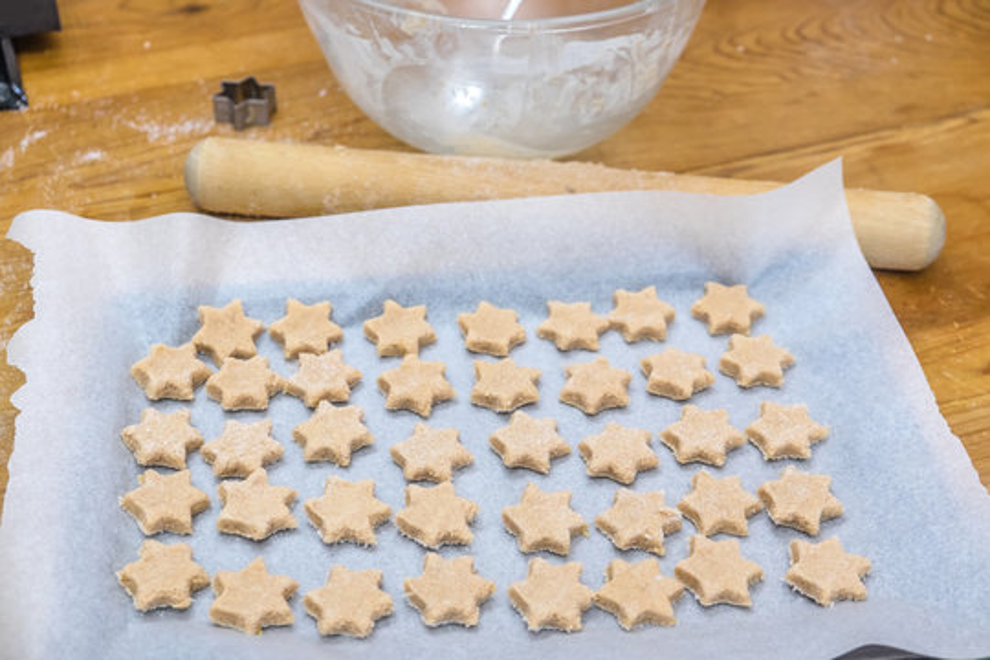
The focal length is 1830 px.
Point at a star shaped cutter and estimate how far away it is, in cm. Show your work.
Location: (244, 103)
Endpoints: (213, 105), (275, 101)
Apparent span = sqrt((275 - 213)**2 + (105 - 101)**2) = 62 px
Physical span ~ 3.7 cm
Depth = focal length * physical span / apparent span = 1830 * 3.7 / 62 = 109.2 cm
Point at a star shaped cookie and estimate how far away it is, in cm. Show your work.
Location: (638, 593)
Endpoints: (602, 585), (675, 600)
Apparent span = sqrt((675 - 602)**2 + (600 - 585)**2) = 75 px
Physical span ~ 3.4 cm
Depth = focal length * physical span / apparent span = 1830 * 3.4 / 75 = 83.0 cm
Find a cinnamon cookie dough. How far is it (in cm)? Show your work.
Location: (164, 576)
Endpoints: (120, 582), (206, 572)
Apparent span = sqrt((206 - 120)**2 + (582 - 572)**2) = 87 px
Physical span ~ 3.9 cm
Depth = focal length * physical span / apparent span = 1830 * 3.9 / 87 = 82.0 cm
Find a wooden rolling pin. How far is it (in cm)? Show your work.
Location: (494, 176)
Endpoints: (186, 165), (945, 220)
Apparent span = sqrt((945 - 186)**2 + (220 - 165)**2) = 761 px
Physical span ~ 41.9 cm
Depth = focal length * physical span / apparent span = 1830 * 41.9 / 761 = 100.8 cm
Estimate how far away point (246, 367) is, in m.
0.930
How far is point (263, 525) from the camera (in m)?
0.853
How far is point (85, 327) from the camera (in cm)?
92.3
